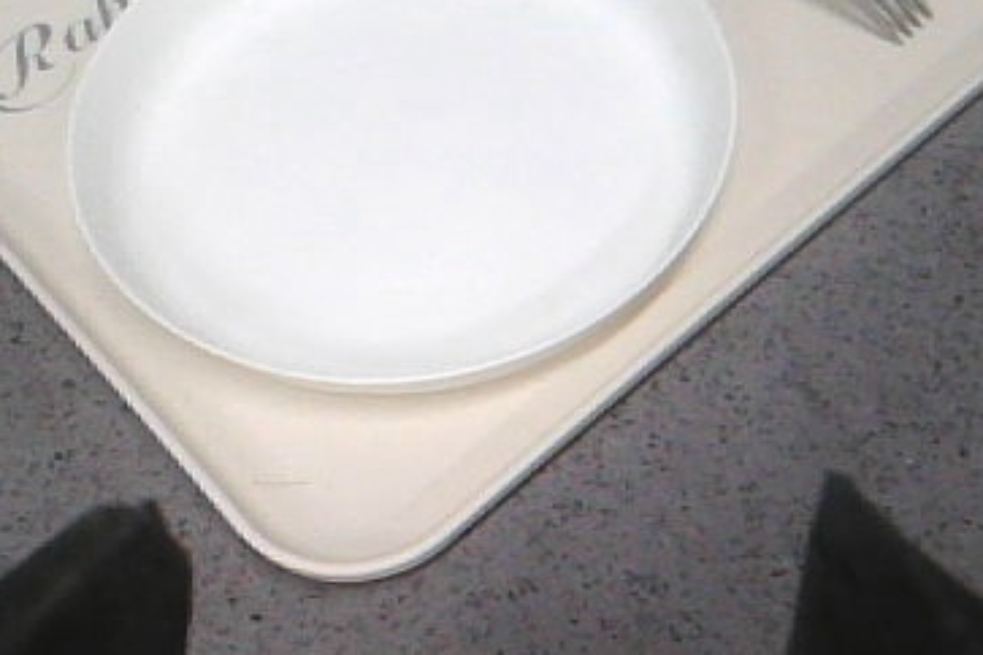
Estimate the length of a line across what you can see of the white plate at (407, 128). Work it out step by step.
Real size ≈ 18.0 cm
Edges: (71, 135), (732, 135)
Apparent size = 732 - 71 = 661 px
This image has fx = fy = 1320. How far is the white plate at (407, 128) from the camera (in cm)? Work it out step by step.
Distance from the camera = focal length * real size / apparent size = 1320 * 18.0 / 661 = 35.9 cm
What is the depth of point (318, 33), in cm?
40.5
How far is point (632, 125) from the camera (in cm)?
37.4
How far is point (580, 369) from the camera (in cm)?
33.3
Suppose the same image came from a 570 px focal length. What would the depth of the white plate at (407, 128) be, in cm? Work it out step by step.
Distance from the camera = focal length * real size / apparent size = 570 * 18.0 / 661 = 15.5 cm
